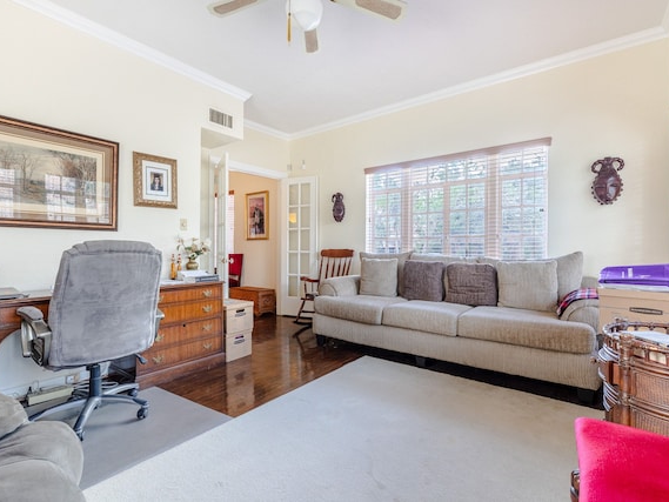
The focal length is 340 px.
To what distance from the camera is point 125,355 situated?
2030 mm

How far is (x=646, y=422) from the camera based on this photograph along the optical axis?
933 mm

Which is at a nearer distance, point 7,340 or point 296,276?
point 7,340

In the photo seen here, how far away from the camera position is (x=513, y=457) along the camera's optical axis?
1739 mm

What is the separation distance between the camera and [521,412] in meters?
2.24

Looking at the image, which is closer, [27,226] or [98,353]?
[98,353]

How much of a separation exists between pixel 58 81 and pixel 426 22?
114 inches

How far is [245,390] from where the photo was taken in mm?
2531

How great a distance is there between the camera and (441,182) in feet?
13.5

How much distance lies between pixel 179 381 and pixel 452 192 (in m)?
3.43

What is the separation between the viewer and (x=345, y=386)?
2.62 meters

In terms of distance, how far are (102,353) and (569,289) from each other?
11.8 ft

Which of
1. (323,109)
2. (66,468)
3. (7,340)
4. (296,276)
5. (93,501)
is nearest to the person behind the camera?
(66,468)

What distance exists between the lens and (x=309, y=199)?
17.0 ft

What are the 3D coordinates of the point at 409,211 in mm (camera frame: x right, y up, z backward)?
(955, 511, -4352)

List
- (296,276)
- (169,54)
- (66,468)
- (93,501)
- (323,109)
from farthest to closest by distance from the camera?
1. (296,276)
2. (323,109)
3. (169,54)
4. (93,501)
5. (66,468)

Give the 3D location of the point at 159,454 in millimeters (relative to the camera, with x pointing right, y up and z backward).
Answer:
(-911, -1055, -1729)

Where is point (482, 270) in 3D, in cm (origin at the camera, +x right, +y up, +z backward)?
(146, -20, -340)

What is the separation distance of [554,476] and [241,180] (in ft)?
19.3

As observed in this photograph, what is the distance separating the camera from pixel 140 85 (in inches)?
119

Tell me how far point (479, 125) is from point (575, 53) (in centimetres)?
98

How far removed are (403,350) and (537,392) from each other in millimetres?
1063

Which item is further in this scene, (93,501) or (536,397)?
(536,397)
